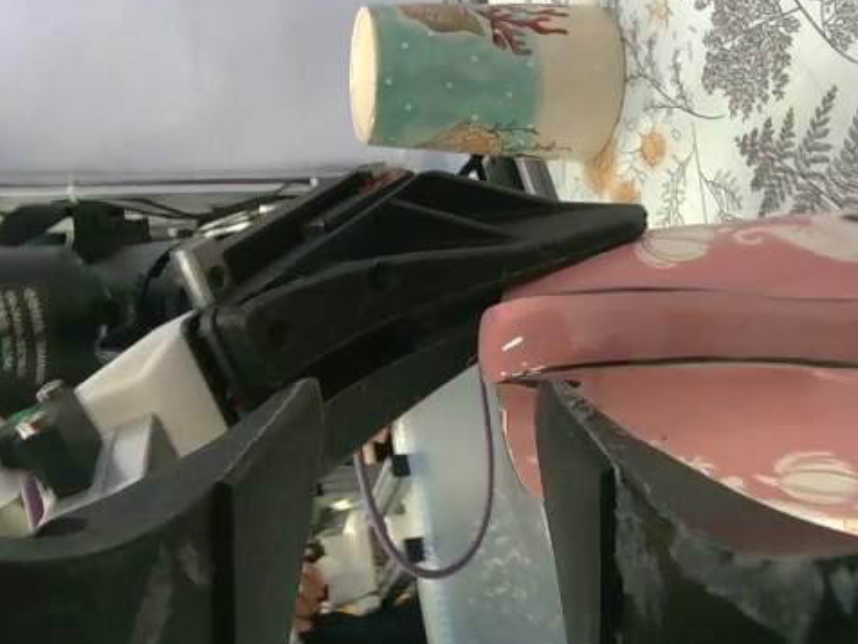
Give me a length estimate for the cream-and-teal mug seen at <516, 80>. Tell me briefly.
15.1 centimeters.
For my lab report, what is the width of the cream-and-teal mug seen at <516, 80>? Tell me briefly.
7.9 centimeters wide.
